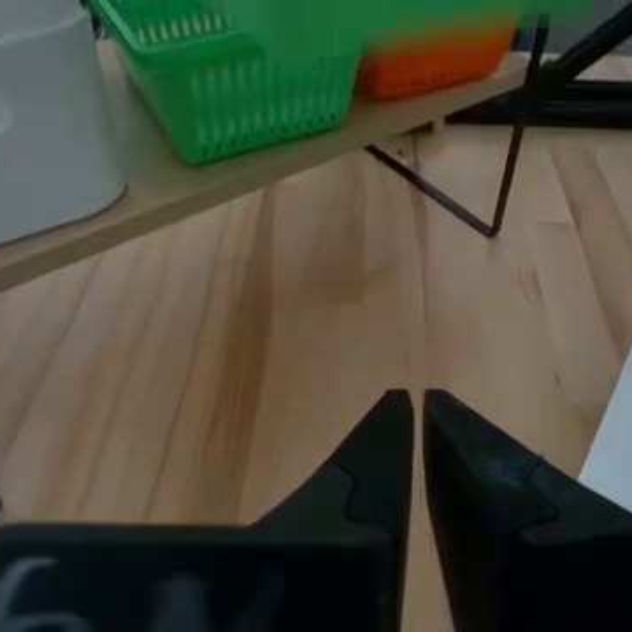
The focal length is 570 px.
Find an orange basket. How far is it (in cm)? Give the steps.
Location: (409, 69)
Edge pixels: (431, 37), (443, 87)
Span in the image = √((443 − 431)² + (87 − 37)²) = 51 px
Physical span ≈ 3.1 cm
Depth = focal length × physical span ÷ span in the image = 570 × 3.1 ÷ 51 = 34.6 cm
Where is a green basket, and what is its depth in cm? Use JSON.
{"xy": [237, 99], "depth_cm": 26.1}
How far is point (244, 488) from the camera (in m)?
0.33
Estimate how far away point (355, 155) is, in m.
0.56
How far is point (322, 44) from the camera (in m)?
0.26
